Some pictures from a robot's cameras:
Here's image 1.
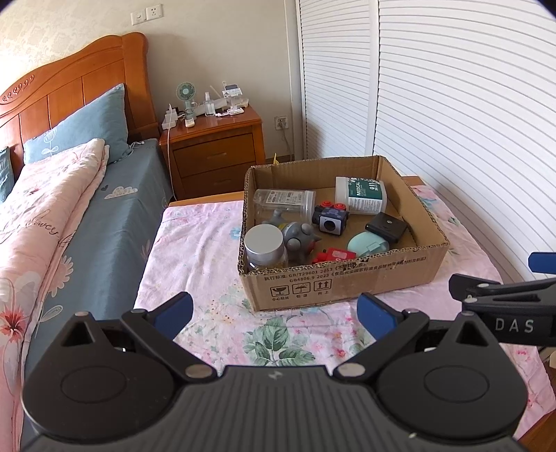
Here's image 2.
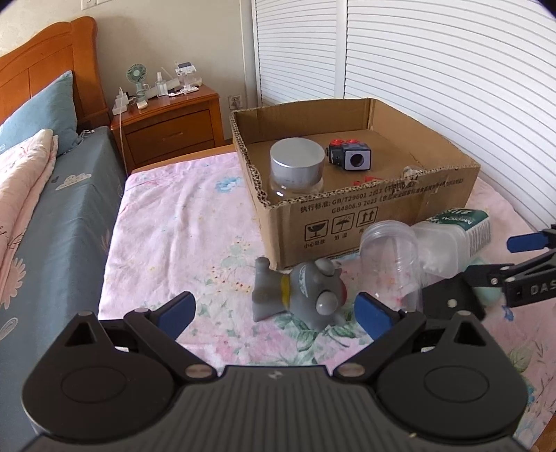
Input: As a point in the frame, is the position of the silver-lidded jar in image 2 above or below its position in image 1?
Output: above
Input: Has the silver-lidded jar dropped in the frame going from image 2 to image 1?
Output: yes
